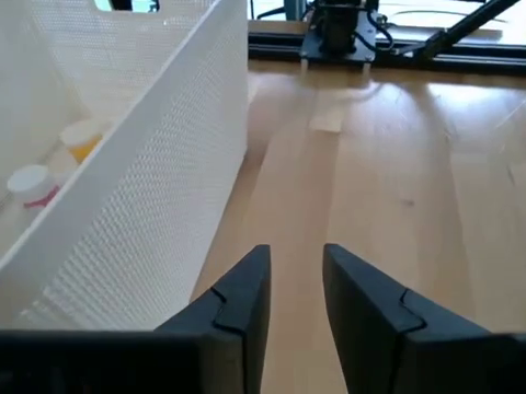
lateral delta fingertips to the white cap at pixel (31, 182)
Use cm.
Roughly 23.7 cm left for the white cap at pixel (31, 182).
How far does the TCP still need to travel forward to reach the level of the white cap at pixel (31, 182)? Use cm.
23.2 cm along the approach axis.
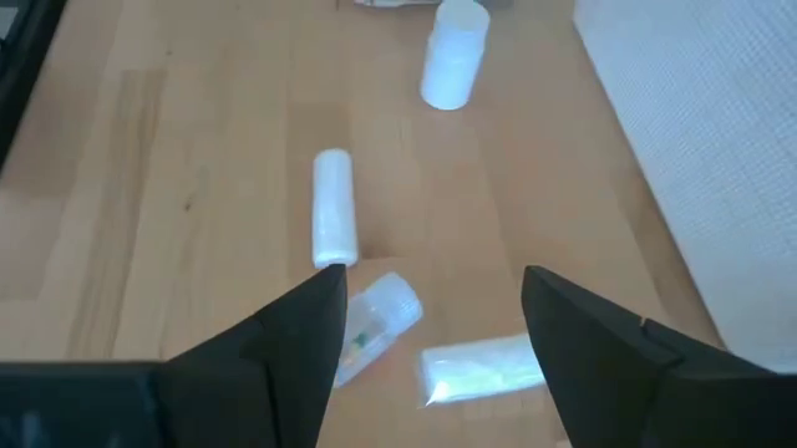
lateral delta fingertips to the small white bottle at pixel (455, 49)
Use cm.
Roughly 2.7 cm right for the small white bottle at pixel (455, 49).
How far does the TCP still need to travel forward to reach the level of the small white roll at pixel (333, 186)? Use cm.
15.0 cm along the approach axis.
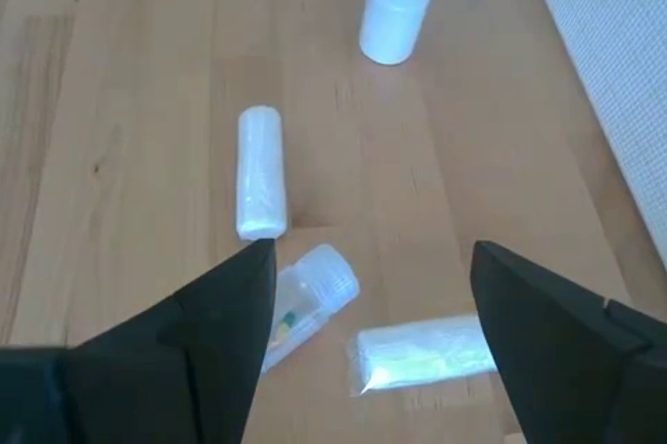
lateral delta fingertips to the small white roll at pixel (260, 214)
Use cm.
Roughly 4.8 cm left for the small white roll at pixel (260, 214).
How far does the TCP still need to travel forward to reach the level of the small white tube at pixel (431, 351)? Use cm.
7.5 cm along the approach axis.
